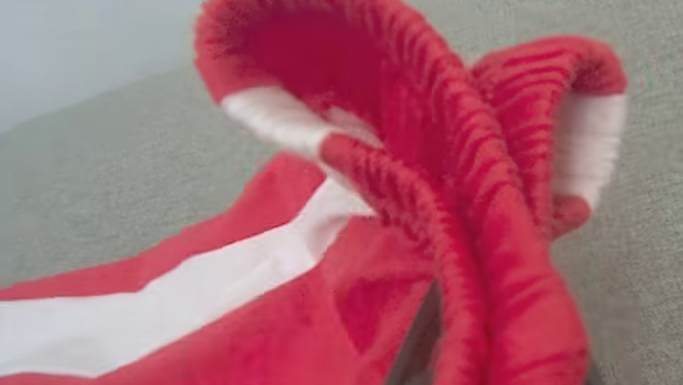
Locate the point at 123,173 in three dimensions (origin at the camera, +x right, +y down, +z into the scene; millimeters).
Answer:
(-96, -7, 335)

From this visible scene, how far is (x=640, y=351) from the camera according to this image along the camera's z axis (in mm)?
154

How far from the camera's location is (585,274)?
17.7 centimetres

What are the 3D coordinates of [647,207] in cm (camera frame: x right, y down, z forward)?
(9.1, 0.3, 18.2)

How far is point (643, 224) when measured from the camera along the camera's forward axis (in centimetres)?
17.9

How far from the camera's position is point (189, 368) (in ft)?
0.689

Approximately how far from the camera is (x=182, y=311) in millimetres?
228

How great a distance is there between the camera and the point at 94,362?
234 mm

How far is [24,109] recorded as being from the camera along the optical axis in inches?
26.17

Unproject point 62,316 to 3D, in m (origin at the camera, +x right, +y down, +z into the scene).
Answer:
(-0.096, 0.045, 0.256)

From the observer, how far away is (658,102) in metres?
0.209

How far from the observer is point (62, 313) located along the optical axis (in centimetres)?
25.6
